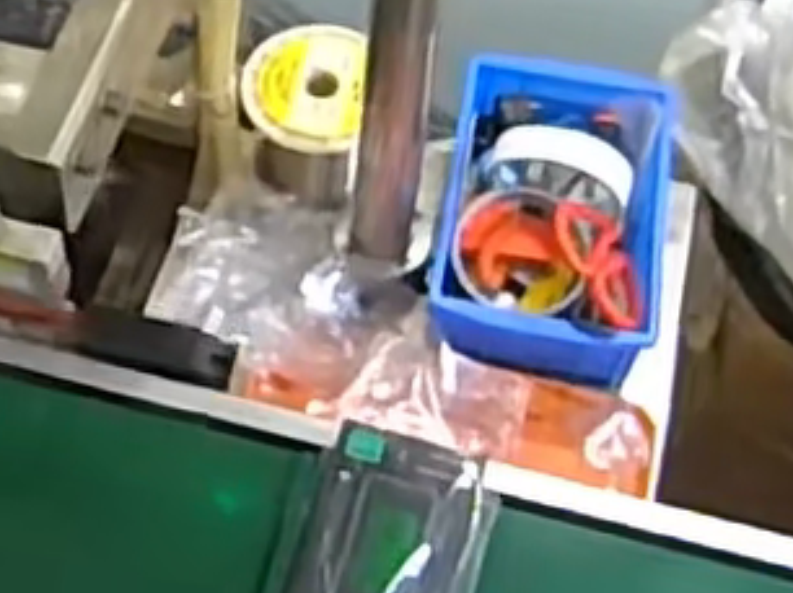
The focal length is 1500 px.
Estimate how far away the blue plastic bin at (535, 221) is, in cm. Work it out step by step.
Edge pixels: (589, 66), (528, 373)
Physical size ≈ 19.8 cm
Size in pixels = √((589 − 528)² + (373 − 66)²) = 313 px
Depth = focal length × physical size / size in pixels = 1500 × 19.8 / 313 = 94.9 cm
